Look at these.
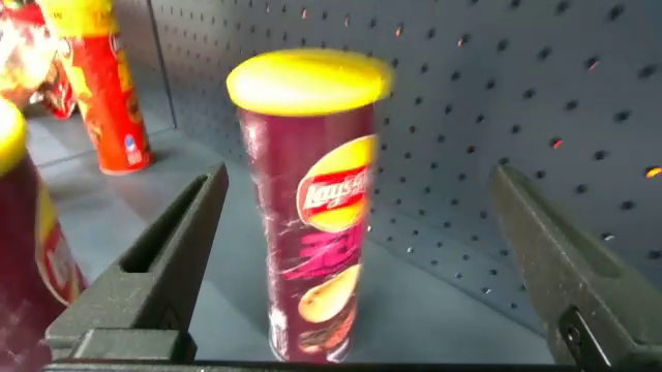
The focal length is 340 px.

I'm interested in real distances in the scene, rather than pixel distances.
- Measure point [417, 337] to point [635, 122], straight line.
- About 206 mm
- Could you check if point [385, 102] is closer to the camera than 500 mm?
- Yes
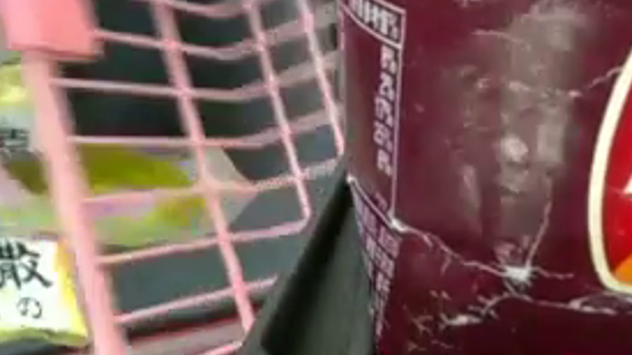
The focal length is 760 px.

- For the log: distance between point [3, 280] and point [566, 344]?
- About 554 mm
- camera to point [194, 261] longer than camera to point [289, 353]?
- Yes
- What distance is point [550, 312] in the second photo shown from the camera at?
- About 66 mm
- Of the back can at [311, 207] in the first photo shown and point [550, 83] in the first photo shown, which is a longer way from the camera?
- Point [550, 83] in the first photo shown
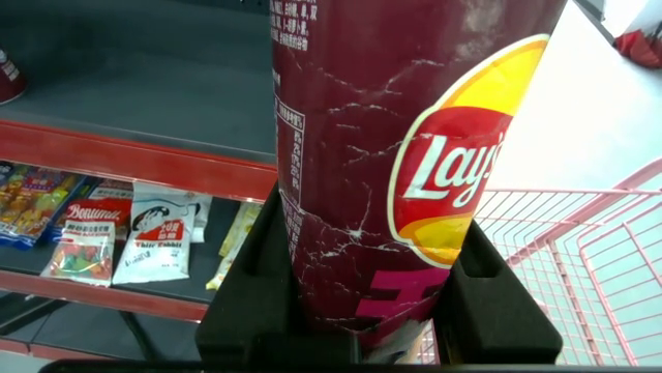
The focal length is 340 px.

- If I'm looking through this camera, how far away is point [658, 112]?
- About 2243 mm
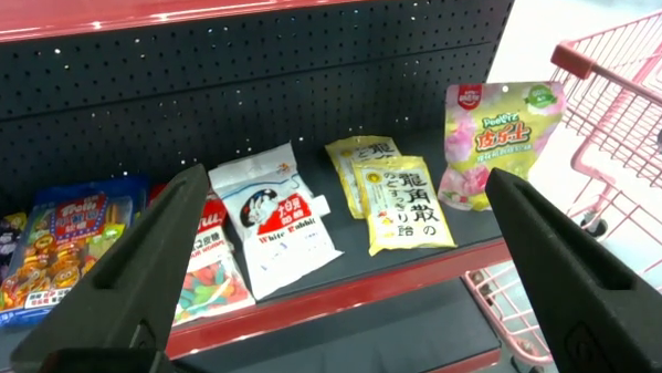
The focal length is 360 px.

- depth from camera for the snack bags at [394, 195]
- About 593 mm
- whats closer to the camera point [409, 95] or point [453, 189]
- Point [453, 189]
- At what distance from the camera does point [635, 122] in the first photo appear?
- About 195 mm
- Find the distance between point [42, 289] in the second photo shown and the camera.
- About 557 mm
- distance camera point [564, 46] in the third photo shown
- About 2695 mm
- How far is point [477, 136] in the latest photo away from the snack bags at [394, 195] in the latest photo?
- About 152 mm
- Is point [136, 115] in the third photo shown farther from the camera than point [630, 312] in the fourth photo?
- Yes
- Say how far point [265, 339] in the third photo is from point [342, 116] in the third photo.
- About 46 mm
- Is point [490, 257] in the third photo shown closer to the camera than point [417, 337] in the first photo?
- Yes
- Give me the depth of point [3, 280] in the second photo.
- About 567 mm
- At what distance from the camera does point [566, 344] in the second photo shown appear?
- About 67 mm
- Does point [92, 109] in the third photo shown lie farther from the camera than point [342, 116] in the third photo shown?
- Yes
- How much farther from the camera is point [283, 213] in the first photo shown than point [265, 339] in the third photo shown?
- 83 mm
